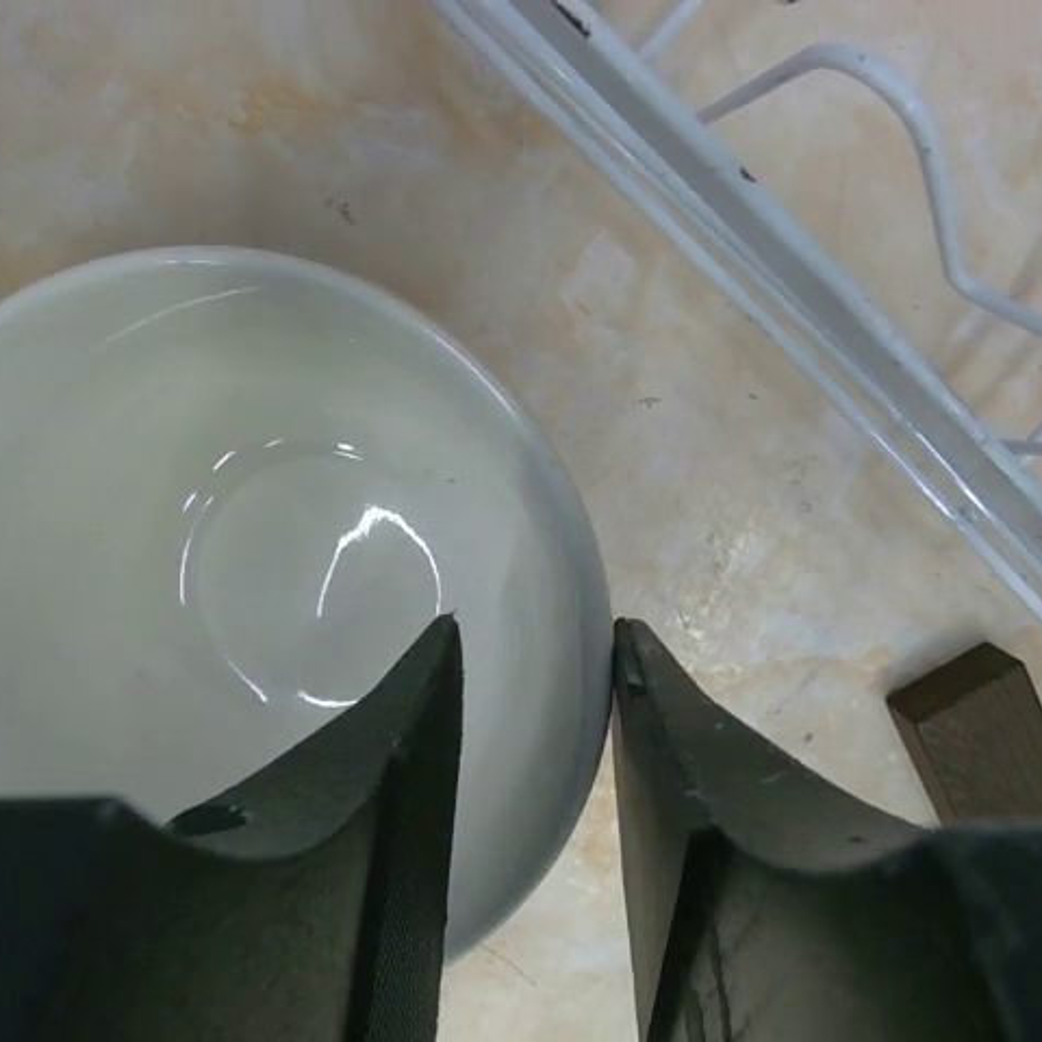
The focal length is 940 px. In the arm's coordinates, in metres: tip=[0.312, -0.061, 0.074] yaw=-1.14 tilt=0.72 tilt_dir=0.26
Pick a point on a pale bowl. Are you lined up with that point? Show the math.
Pale bowl: pixel (146, 565)
Spot straight below the gripper: (520, 606)
Error right in the image ≈ -0.070 m
Error up in the image ≈ 0.005 m
Image right, in the arm's axes = (cos(yaw), sin(yaw)) = (cos(-1.14), sin(-1.14)) = (0.418, -0.909)
Image up, in the arm's axes = (-sin(yaw), cos(yaw)) = (0.909, 0.418)
Move = error right × image right + error up × image up = -0.070 × (0.418, -0.909) + 0.005 × (0.909, 0.418) = (-0.025, 0.066) m
Goal = tip + move = (0.312, -0.061) + (-0.025, 0.066) = (0.287, 0.005) m
Distance to move = √((-0.025)² + 0.066²) = 0.071 m
Lined up (within 0.02 m)? 0.071 ≥ 0.02, so no
